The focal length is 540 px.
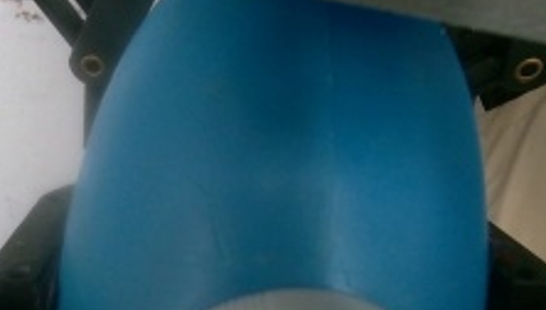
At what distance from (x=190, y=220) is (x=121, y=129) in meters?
0.02

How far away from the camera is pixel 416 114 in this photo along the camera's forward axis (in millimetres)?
73

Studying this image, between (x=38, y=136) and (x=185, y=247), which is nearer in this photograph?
(x=185, y=247)

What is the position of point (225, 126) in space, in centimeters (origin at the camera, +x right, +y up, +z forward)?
(-0.6, 0.3, 6.7)

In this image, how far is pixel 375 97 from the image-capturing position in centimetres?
7.1

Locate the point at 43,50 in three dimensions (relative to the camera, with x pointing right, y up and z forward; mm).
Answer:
(-130, 60, 290)

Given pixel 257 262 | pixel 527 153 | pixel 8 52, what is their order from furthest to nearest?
pixel 527 153 > pixel 8 52 > pixel 257 262

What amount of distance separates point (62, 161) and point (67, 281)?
0.26 m

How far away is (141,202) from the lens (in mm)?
67

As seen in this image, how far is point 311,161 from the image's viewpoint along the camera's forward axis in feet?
0.22

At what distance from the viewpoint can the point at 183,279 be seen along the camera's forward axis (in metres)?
0.06

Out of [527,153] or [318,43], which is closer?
[318,43]

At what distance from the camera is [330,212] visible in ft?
0.22

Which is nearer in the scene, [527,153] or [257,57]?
[257,57]

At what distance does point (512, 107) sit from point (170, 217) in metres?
0.34

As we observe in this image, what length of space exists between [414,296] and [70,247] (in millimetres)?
47

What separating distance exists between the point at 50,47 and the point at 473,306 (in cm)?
27.6

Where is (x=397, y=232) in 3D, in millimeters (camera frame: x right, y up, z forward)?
(15, -10, 69)

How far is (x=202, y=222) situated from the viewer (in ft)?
0.21

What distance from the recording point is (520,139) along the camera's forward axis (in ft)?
1.21

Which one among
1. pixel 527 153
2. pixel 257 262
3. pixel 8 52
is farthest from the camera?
pixel 527 153

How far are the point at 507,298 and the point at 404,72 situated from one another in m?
0.03

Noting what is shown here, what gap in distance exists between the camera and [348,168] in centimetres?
6.8
